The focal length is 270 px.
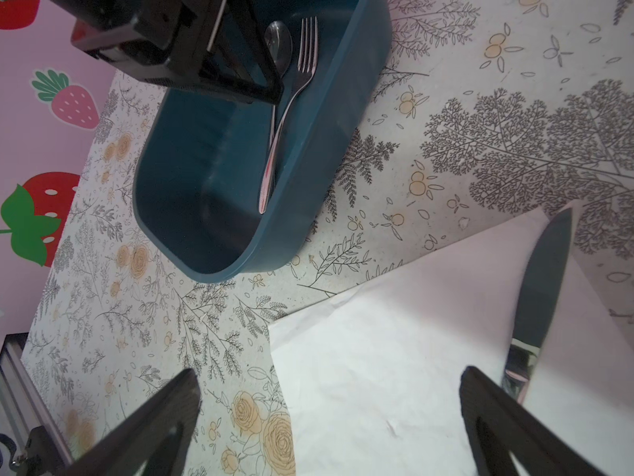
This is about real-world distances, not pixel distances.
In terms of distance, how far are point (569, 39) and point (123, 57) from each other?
0.250m

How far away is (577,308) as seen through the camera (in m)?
0.129

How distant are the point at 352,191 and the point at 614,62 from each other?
16.1 cm

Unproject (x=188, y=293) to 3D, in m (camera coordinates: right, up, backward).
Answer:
(-0.131, -0.053, -0.282)

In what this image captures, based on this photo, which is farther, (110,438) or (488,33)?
(488,33)

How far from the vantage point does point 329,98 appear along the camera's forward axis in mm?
153

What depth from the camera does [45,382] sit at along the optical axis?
0.406m

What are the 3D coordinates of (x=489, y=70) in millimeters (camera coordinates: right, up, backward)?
(114, 103, -167)

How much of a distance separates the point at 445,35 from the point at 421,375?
0.218 m

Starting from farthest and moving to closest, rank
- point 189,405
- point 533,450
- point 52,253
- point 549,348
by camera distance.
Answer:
point 52,253
point 549,348
point 189,405
point 533,450

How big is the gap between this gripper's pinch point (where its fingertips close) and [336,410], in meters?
0.106

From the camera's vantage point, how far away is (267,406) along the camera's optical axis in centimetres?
21.4

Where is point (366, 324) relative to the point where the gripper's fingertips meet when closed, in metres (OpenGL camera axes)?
(0.030, -0.006, -0.085)

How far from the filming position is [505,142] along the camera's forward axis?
0.157m

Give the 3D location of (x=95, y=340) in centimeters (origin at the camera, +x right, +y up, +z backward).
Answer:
(-28.1, -12.3, -35.8)

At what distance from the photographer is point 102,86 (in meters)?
0.511

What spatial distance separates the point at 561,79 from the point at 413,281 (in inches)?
5.52

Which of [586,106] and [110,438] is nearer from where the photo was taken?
[110,438]

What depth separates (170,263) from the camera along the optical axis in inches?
11.99

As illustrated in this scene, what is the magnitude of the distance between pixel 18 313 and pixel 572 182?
0.774 meters

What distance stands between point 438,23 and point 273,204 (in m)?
0.177

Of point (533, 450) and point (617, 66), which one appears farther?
point (617, 66)

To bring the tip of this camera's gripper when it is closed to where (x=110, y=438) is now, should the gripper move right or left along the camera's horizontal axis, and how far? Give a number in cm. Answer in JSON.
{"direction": "left", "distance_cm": 5.3}

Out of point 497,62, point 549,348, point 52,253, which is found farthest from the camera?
point 52,253

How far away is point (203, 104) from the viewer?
25.2 centimetres

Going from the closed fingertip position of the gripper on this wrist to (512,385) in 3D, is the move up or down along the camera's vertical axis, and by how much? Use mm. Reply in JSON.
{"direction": "down", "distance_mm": 24}

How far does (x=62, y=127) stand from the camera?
48.5cm
